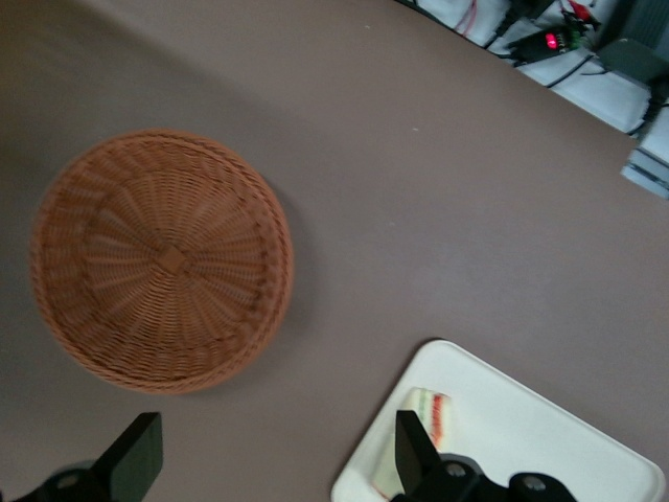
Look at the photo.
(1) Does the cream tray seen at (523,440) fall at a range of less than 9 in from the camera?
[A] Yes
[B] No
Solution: B
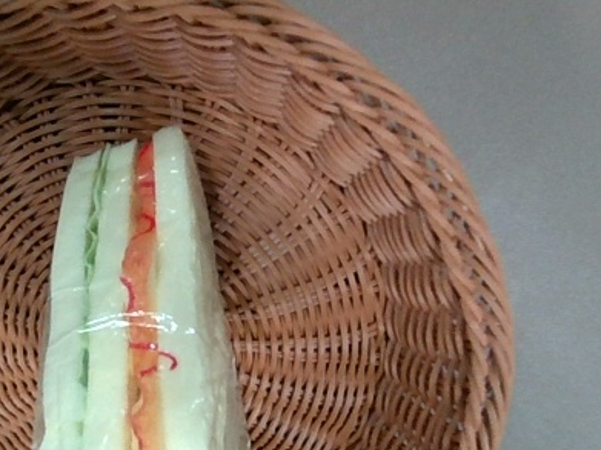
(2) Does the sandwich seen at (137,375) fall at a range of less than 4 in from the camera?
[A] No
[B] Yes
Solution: A
